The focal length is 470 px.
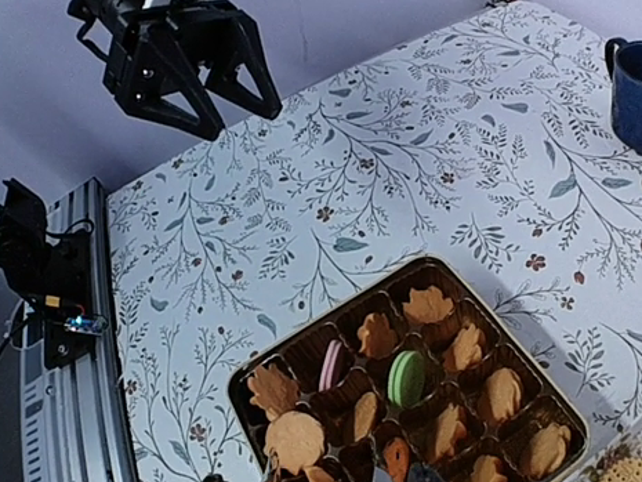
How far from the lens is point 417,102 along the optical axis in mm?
533

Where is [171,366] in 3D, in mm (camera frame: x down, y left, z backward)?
(114, 136, -405)

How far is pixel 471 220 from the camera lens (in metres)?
0.407

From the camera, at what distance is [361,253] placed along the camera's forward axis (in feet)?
1.382

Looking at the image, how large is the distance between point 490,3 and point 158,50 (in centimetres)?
65.5

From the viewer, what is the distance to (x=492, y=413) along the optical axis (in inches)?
10.54

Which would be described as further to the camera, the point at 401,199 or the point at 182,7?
the point at 401,199

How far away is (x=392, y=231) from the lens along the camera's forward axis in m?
0.426

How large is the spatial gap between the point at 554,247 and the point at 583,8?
16.52 inches

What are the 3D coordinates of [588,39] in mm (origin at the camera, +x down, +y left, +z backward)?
(-272, -361, -525)

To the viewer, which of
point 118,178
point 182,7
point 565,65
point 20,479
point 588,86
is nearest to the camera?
point 182,7

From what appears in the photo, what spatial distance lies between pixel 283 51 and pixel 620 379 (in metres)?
0.582

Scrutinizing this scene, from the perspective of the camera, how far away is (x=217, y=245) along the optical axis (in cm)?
48.2

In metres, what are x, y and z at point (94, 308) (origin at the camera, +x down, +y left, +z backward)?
(0.073, 0.248, -0.472)

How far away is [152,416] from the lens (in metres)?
0.377

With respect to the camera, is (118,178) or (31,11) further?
(118,178)

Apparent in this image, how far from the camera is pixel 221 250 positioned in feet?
1.565

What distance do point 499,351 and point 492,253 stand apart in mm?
121

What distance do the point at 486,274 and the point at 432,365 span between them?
0.113m

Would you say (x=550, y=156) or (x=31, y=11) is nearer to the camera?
(x=550, y=156)

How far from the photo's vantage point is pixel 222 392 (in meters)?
0.374

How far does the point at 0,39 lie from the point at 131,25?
1.250 feet

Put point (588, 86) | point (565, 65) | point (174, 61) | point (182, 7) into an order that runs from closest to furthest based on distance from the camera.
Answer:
point (174, 61) < point (182, 7) < point (588, 86) < point (565, 65)
